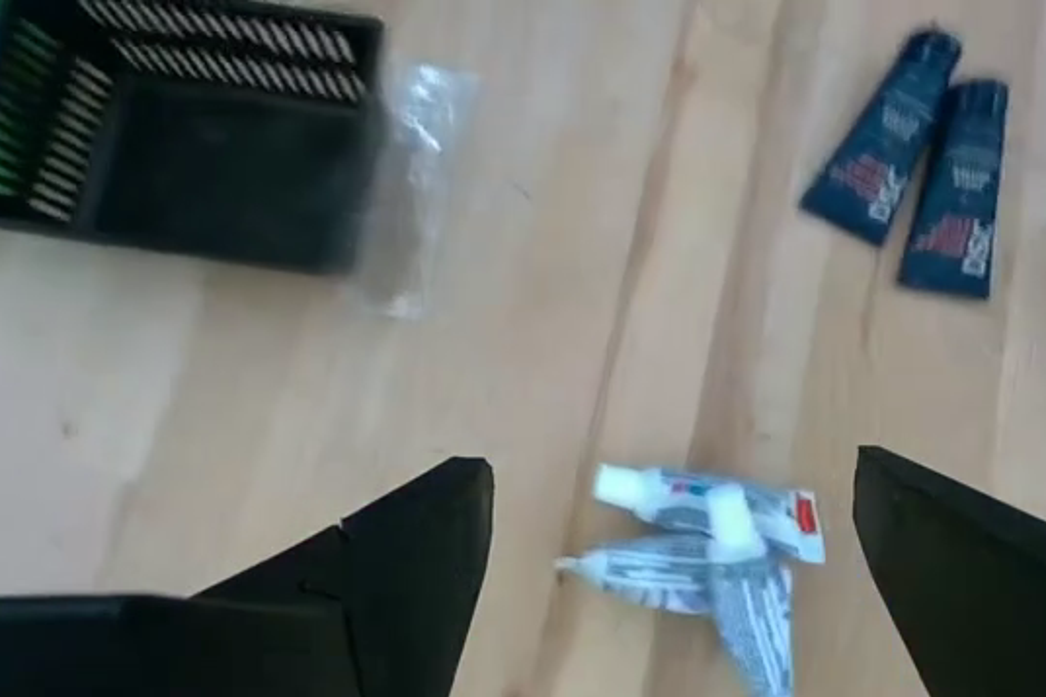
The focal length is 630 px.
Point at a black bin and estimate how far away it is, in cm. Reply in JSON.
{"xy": [180, 110], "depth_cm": 30.3}
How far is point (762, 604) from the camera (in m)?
0.249
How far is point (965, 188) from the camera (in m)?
0.295
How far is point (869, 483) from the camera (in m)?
0.100
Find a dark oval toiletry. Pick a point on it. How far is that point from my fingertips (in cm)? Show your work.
Where the fingertips would meet: pixel (670, 468), depth ≈ 11.0 cm
Dark oval toiletry: pixel (851, 196), depth ≈ 30.4 cm
Forward = object depth − fingertip depth = 30.4 − 11.0 = 19.4 cm
Right of the fingertips ≈ 10.6 cm
Down from the fingertips ≈ -9.7 cm
Straight-line distance = √(forward² + right² + down²) = √(19.4² + 10.6² + (-9.7)²) = 24.1 cm
